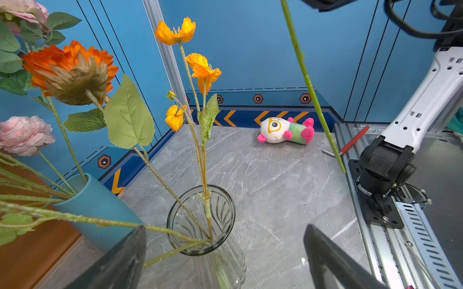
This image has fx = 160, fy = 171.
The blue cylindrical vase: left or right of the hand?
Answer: left
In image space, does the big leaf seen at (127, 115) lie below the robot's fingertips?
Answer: no
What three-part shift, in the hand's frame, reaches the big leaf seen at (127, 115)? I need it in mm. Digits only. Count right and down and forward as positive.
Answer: (-134, -16, +159)
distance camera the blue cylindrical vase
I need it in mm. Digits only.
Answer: 325
